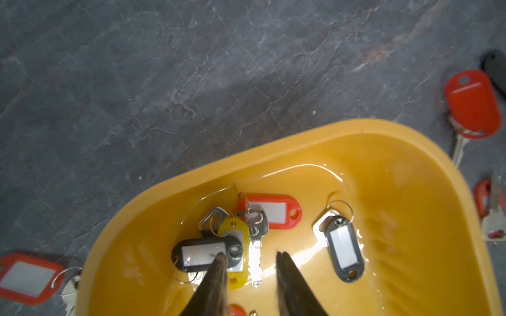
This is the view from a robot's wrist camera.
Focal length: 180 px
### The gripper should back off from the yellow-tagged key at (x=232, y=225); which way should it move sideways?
right

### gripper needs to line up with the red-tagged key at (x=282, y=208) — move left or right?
right

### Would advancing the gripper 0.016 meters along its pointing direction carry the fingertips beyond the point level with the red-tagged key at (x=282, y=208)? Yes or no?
no

